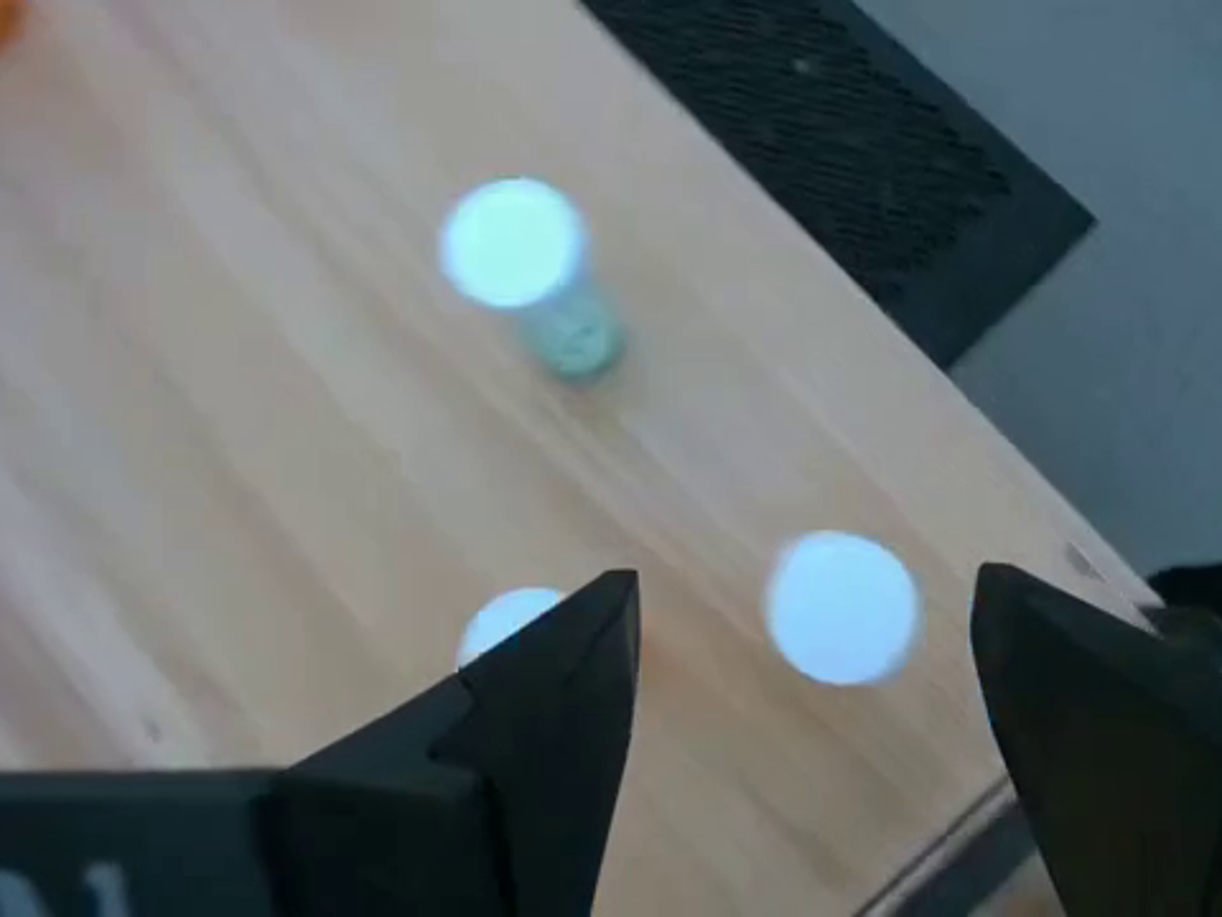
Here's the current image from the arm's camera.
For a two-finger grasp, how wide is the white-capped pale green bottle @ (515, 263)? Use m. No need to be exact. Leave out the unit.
0.02

